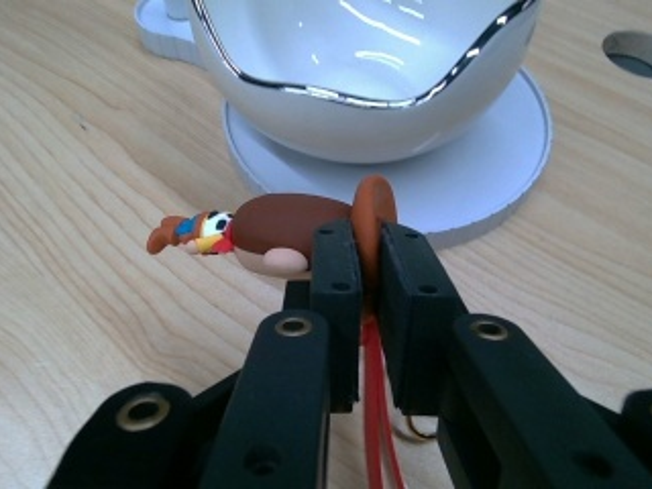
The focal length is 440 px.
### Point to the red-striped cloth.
I can't tell, because I don't see any red-striped cloth.

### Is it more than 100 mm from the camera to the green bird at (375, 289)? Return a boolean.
This image doesn't seem to have a green bird in it.

### depth of point (465, 102)
I need it in millimeters. Tell me briefly.
Roughly 154 mm.

### So is the white bowl at (357, 70) further from the camera than 300 mm, would you say? Return a boolean.
false

### please estimate depth for point (636, 49)
I need it in millimeters. Tell me briefly.
Maybe 296 mm.

